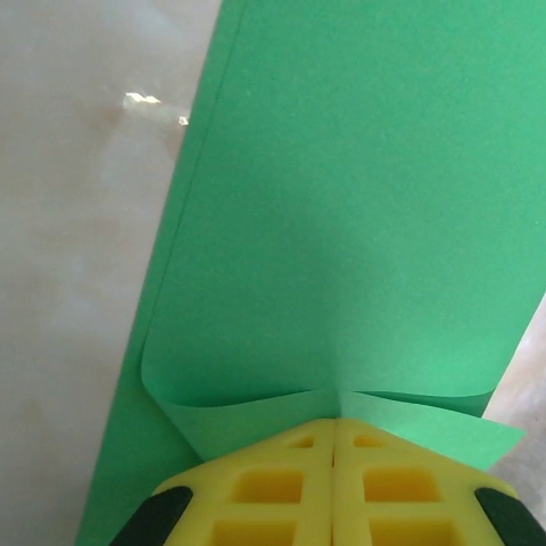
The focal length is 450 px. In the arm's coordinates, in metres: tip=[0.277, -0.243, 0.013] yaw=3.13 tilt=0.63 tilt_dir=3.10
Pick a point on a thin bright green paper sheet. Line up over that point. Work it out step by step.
Thin bright green paper sheet: at (395, 162)
Going straight down, the gripper lands at: (334, 439)
Offset right in the picture ≈ 0.011 m
Offset up in the picture ≈ 0.057 m
Picture right, in the arm's axes = (cos(yaw), sin(yaw)) = (cos(3.13), sin(3.13)) = (-1.000, 0.012)
Picture up, in the arm's axes = (-sin(yaw), cos(yaw)) = (-0.012, -1.000)
Move = offset right * picture right + offset up * picture up = 0.011 * (-1.000, 0.012) + 0.057 * (-0.012, -1.000) = (-0.012, -0.057) m
Goal = tip + move = (0.277, -0.243) + (-0.012, -0.057) = (0.265, -0.300) m
Distance to move = sqrt((-0.012)^2 + (-0.057)^2) = 0.058 m
Lined up before moving (within 0.02 m)? 0.058 >= 0.02, so no
